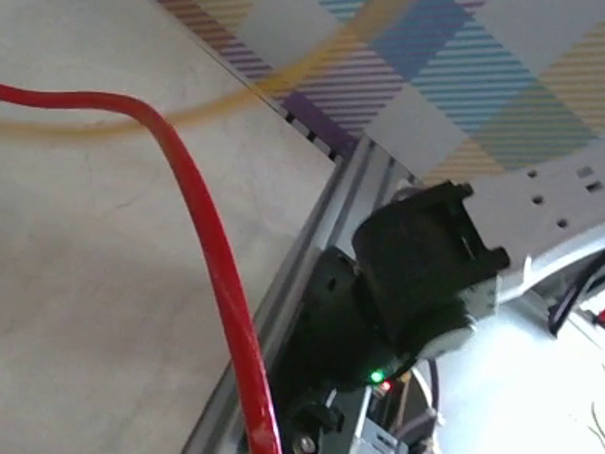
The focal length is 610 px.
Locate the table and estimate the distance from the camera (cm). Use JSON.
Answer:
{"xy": [26, 401], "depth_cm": 28.7}

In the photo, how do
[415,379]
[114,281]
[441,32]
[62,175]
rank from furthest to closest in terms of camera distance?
[441,32]
[415,379]
[62,175]
[114,281]

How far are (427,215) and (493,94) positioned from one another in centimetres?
33.2

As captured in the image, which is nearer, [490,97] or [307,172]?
[307,172]

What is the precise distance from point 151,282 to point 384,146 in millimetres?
384

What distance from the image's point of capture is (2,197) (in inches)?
13.75

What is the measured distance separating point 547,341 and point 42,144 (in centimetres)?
54.2

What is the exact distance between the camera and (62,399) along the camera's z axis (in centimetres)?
29.9

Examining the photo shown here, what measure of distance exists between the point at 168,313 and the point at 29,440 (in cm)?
11.6

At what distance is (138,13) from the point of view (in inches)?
21.81

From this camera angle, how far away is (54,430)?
28.7 cm

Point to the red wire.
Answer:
[206, 238]

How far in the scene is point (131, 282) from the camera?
36.9 cm

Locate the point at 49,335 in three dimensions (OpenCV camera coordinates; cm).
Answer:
(-13.6, 5.8, 31.6)

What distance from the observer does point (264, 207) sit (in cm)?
49.6

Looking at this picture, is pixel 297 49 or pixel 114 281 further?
pixel 297 49

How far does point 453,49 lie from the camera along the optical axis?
615mm

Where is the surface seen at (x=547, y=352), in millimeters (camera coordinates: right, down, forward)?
(260, 133, 644)

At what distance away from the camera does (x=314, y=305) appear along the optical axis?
1.415ft
